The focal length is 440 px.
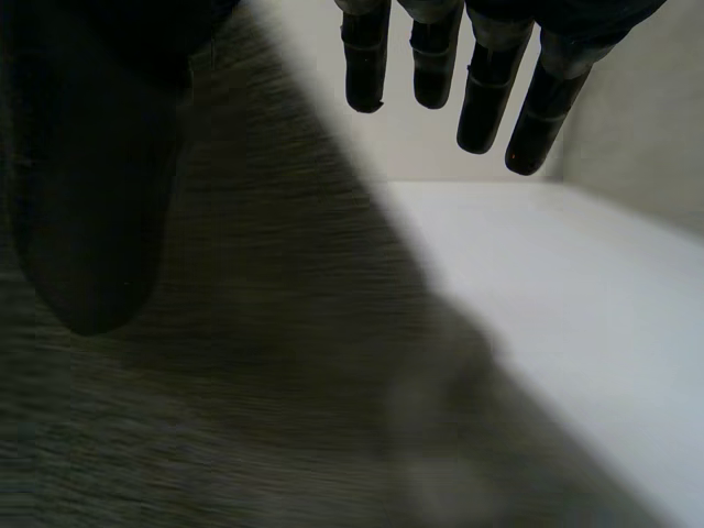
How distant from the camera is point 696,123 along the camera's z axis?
0.598m

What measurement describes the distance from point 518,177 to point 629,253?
0.301 metres

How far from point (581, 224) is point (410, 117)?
313mm

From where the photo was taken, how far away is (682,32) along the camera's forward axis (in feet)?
2.006

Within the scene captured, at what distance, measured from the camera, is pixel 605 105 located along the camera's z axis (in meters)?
0.740

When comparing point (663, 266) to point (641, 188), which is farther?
point (641, 188)

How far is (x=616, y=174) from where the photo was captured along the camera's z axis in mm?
724

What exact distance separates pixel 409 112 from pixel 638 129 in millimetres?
363

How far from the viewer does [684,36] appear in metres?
0.608

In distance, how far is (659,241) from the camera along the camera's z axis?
571mm

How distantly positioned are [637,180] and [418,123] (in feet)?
1.190

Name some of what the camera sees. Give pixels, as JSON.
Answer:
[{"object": "towel", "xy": [275, 386]}]

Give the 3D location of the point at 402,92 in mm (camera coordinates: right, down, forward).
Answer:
(87, -270, 698)

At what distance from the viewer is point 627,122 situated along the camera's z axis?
699 mm

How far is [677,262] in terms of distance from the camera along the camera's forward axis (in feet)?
1.692

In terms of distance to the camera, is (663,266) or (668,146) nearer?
(663,266)

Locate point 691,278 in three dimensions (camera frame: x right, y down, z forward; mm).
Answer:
(381, 21, 477)
